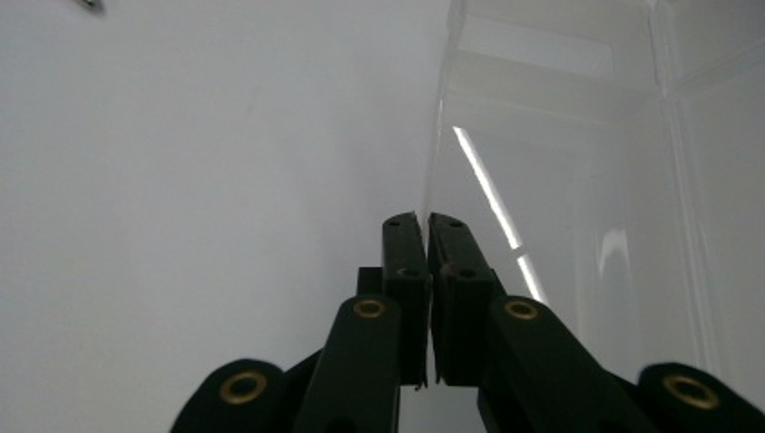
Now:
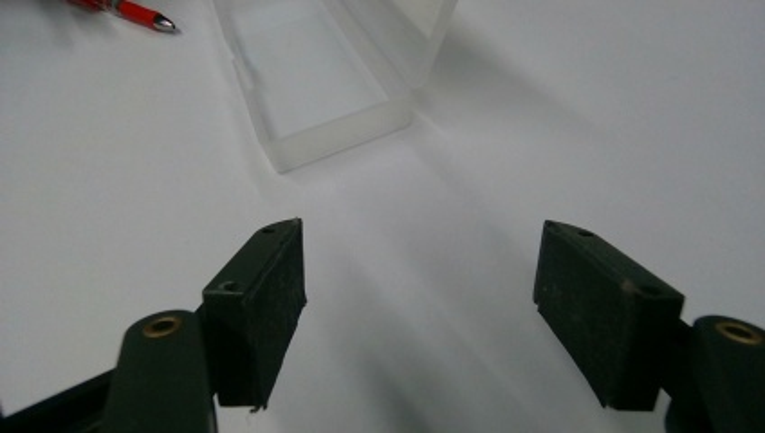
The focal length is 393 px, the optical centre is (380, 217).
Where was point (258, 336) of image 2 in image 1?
on the gripper
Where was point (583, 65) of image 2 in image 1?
[614, 304]
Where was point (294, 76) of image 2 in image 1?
[234, 180]
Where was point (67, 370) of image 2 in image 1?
out of view
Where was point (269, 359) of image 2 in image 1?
on the gripper
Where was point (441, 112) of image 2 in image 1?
hidden
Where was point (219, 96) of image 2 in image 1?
[114, 175]
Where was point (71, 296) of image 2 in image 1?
out of view
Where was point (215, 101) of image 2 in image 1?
[105, 184]
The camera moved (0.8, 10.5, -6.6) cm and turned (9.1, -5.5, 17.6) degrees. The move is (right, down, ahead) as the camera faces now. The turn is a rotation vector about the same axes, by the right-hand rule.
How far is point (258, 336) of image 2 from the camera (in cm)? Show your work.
In image 1: it moves with the camera, so can't triangulate
Depth ≈ 7.2 cm
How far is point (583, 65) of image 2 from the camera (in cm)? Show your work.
In image 1: (614, 304)
Lens distortion: small
Without the rotation = (614, 304) rotated by (-9.1, 5.5, -17.6) degrees = (705, 289)
Disparity in y = 289 − 65 = 224 px
Pixels from centre = 289 − 217 = 72 px
Depth = (focal length × move down − pixels from centre × move ahead) ÷ disparity = (393 × 10.5 − 72 × (-6.6)) ÷ 224 = (4126.5 − (-475.2)) ÷ 224 = 4601.7 ÷ 224 = 20.5 cm
